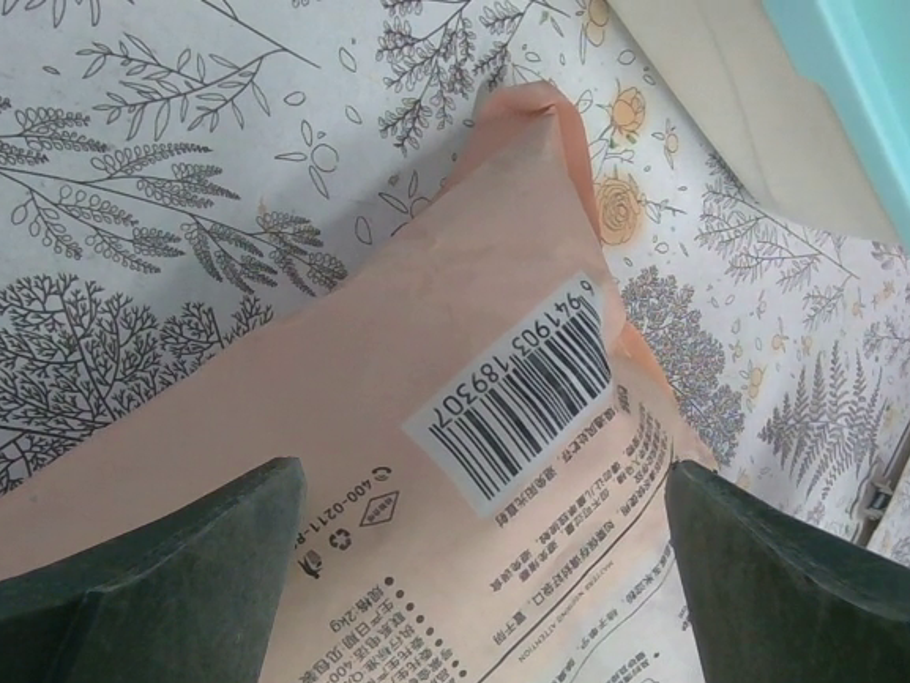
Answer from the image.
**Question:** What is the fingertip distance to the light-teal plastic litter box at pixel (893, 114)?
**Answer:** 17.2 centimetres

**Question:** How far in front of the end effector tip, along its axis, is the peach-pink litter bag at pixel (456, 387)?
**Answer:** 3.1 centimetres

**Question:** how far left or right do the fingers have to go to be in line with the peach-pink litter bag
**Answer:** 0.8 centimetres to the left

